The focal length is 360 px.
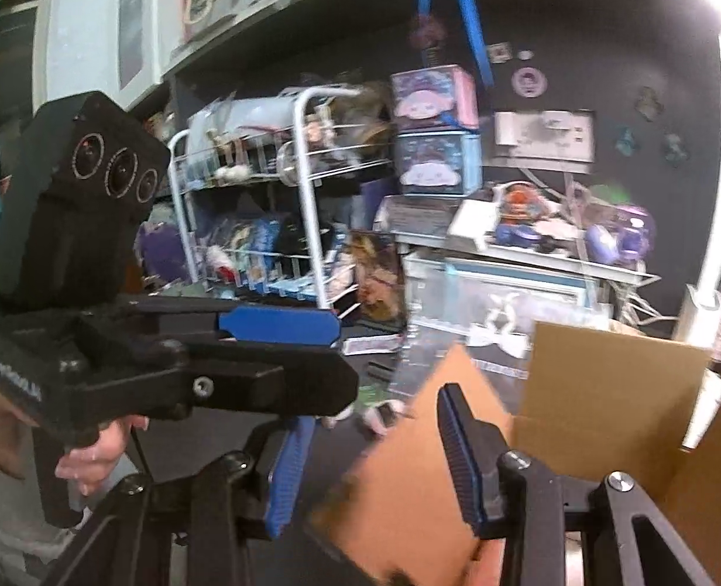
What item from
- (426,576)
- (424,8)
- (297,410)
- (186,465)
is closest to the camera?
(297,410)

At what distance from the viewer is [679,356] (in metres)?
0.15

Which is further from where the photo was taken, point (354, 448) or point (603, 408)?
point (354, 448)

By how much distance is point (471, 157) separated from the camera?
450 millimetres

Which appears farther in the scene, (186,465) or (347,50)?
(347,50)

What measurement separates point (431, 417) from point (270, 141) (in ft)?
1.37

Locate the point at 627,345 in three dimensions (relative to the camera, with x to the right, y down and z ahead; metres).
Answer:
(0.165, 0.032, 0.175)

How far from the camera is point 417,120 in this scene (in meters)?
0.42

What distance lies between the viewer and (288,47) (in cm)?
56.2

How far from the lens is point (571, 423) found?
0.20 meters

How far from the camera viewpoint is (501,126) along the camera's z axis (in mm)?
483

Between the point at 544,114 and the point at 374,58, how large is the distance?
1.000 ft

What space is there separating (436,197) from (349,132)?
17.3cm

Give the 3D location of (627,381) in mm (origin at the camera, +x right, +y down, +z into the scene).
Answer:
(168, 56, 175)

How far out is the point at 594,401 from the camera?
0.624ft

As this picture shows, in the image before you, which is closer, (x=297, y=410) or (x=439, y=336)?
(x=297, y=410)

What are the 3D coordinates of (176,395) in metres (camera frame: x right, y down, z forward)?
(-0.049, 0.027, 0.084)

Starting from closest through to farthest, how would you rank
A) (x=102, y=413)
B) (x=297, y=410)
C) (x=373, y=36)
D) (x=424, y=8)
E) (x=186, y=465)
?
1. (x=102, y=413)
2. (x=297, y=410)
3. (x=424, y=8)
4. (x=186, y=465)
5. (x=373, y=36)

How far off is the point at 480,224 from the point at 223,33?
51.7 cm

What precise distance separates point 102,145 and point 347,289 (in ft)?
1.52

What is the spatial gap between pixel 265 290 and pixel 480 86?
1.575ft

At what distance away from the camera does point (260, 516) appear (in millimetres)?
67

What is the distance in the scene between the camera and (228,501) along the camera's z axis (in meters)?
0.07
